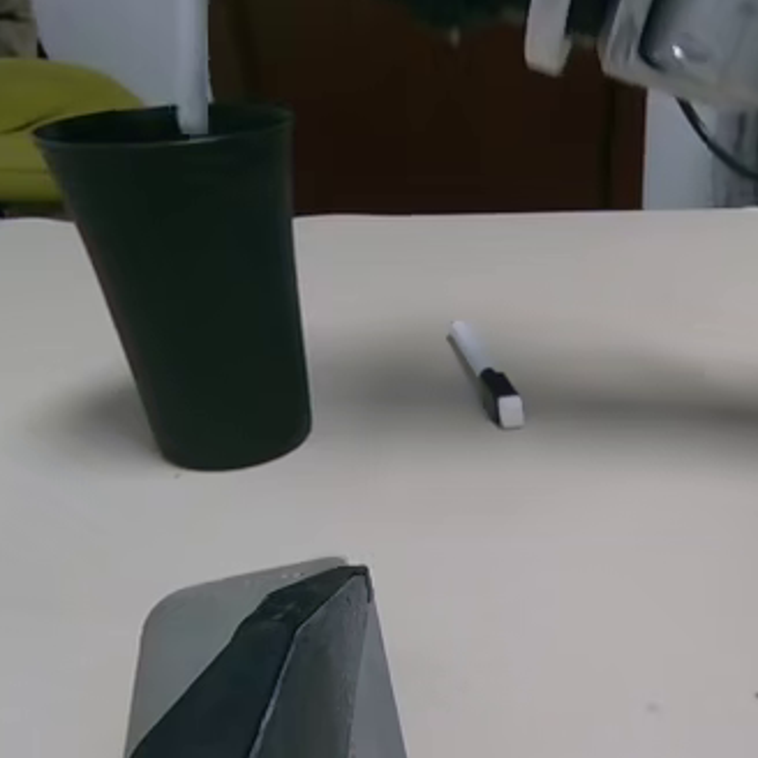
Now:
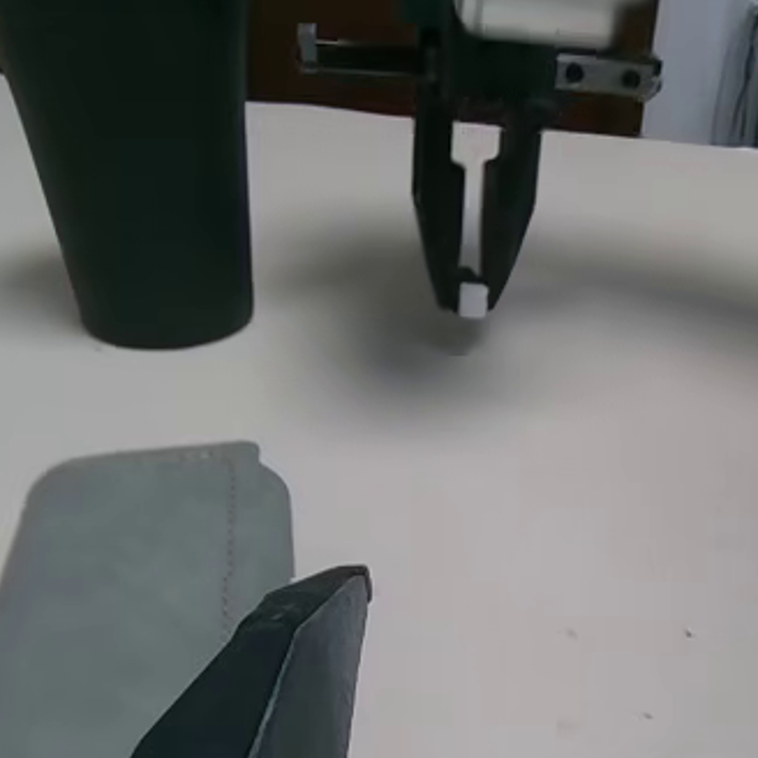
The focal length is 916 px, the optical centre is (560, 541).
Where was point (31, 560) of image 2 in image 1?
[154, 674]
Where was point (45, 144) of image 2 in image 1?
[119, 295]
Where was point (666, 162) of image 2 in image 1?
[673, 230]
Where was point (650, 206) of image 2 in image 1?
[665, 275]
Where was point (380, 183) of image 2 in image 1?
[409, 283]
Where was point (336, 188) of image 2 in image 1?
[369, 292]
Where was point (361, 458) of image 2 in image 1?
[427, 547]
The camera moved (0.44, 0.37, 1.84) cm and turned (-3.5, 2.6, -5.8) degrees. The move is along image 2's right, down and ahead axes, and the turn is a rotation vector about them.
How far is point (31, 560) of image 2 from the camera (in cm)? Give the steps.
Match in image 1: (154, 674)
Lens distortion: small
Without the rotation = (154, 674) rotated by (3.5, -2.6, 5.8) degrees = (97, 575)
Parallax in x = 97 - 31 = 66 px
Pixels from centre = 97 - 560 = -463 px
Depth = (focal length · move right - pixels from centre · move ahead) / parallax = (916 · 0.44 - (-463) · 1.84) / 66 = (403.04 - (-851.92)) / 66 = 1254.96 / 66 = 19.0 cm
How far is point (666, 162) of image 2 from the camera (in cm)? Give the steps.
Match in image 1: (673, 230)
Lens distortion: small
Without the rotation = (673, 230) rotated by (3.5, -2.6, 5.8) degrees = (667, 179)
Parallax in y = 179 - 162 = 17 px
Pixels from centre = 179 - 541 = -362 px
Depth = (focal length · move down - pixels from centre · move ahead) / parallax = (916 · 0.37 - (-362) · 1.84) / 17 = (338.92 - (-666.08)) / 17 = 1005 / 17 = 59.1 cm
